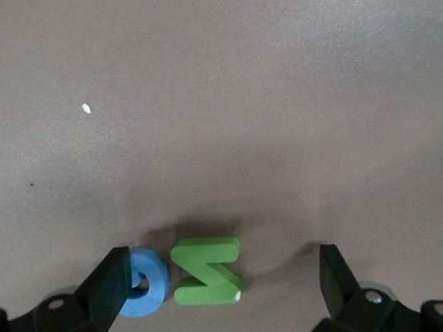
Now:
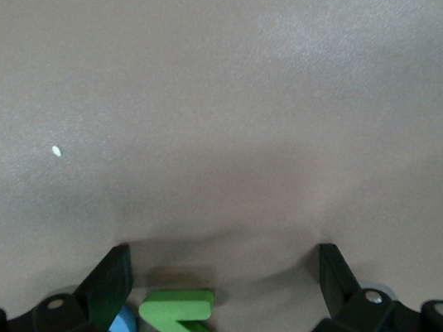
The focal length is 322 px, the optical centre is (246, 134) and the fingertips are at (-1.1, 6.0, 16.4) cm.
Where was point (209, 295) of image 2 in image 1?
[236, 240]
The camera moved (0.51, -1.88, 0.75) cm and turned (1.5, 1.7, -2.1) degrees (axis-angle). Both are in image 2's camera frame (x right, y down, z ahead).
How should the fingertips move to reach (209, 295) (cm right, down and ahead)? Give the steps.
In image 1: (236, 240)
Lens distortion: small
Corrected for the turn = (236, 240) rotated by (-1.5, -1.7, 2.1) degrees = (222, 249)
Disparity in y = 249 − 295 = -46 px
Pixels from centre = 249 − 134 = 115 px
Depth = (focal length × move down − pixels from centre × move ahead) ÷ disparity = (322 × (-1.88) − 115 × 0.75) ÷ (-46) = (-605.36 − 86.25) ÷ (-46) = -691.61 ÷ (-46) = 15.0 cm
Right of the camera = (x − centre x) × depth ÷ focal length = (209 − 246) × 15.0 ÷ 322 = -1.7 cm
Down from the camera = (y − centre y) × depth ÷ focal length = (295 − 134) × 15.0 ÷ 322 = 7.5 cm
Offset = (right, down, depth) − fingertips = (-1.7, 7.5, 15.0) − (-1.1, 6.0, 16.4) = (-0.6, 1.5, -1.4) cm
Is that point where the fingertips would close? maybe
